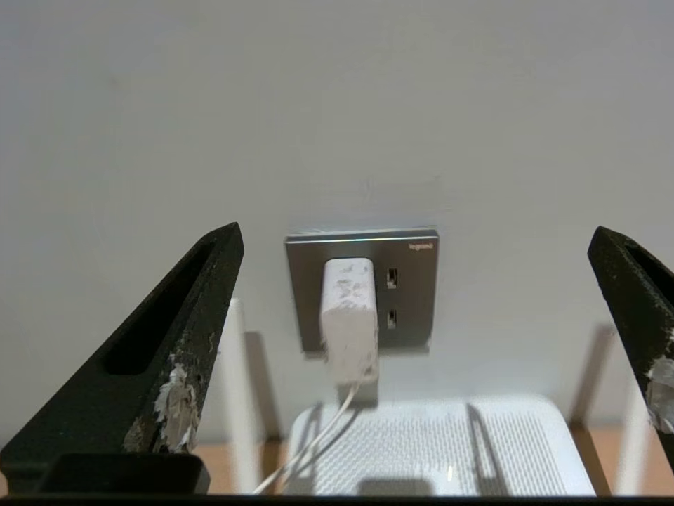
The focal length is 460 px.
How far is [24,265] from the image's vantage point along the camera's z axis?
0.933 ft

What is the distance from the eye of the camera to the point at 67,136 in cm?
24.1

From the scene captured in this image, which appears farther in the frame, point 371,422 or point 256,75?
point 371,422

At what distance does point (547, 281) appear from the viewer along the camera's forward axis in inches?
11.31

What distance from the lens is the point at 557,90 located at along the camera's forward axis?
0.227m

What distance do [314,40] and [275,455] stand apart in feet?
1.002

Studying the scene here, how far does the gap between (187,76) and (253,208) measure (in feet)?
0.244

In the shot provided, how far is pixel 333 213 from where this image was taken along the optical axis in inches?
10.43

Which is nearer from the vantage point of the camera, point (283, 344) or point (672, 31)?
point (672, 31)

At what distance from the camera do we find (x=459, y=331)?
313mm

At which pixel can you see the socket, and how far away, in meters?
(412, 298), 0.282 meters

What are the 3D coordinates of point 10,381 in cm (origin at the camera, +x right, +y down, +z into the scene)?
(-22.9, 9.1, 33.9)

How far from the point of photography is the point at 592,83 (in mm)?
225

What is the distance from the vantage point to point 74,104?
23.2cm

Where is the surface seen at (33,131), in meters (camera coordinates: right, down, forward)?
(-0.150, -0.060, 0.239)

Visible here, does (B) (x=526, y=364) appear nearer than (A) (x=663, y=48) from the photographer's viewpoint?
No

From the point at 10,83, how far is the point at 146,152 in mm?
63

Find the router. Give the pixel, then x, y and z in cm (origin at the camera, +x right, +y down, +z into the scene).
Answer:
(439, 450), at (7.8, 15.1, 34.0)

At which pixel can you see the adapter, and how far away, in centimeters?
[348,320], 24.8 centimeters

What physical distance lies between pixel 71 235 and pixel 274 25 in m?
0.167
